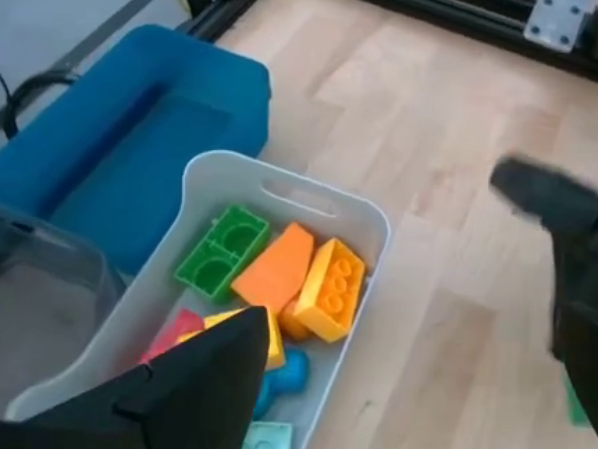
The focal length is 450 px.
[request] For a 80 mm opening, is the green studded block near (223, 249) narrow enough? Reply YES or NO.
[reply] YES
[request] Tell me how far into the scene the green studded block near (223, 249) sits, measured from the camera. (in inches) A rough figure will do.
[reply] 12 in
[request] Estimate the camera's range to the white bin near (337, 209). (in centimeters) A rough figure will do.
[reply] 29 cm
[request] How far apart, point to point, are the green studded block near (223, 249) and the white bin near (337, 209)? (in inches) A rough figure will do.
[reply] 3 in
